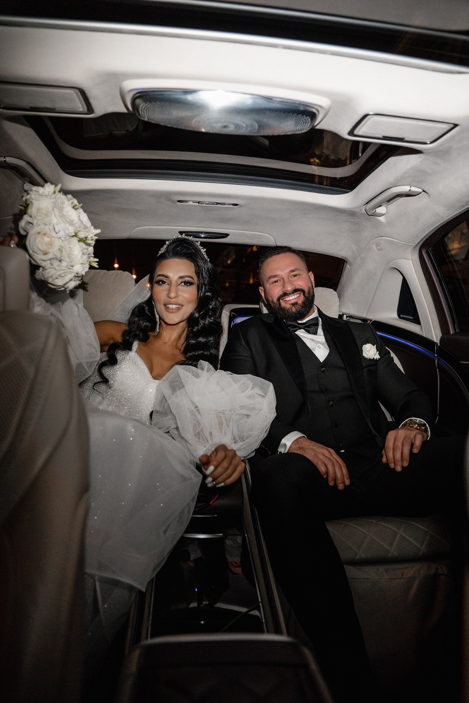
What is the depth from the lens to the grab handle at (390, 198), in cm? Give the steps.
Edges: (367, 214), (414, 186)
Physical span across the view ≈ 15.9 cm
Span in pixels = √((414 - 367)² + (214 - 186)²) = 55 px
Focal length ≈ 490 px
Distance from the camera = focal length · physical span / span in pixels = 490 · 15.9 / 55 = 141.7 cm
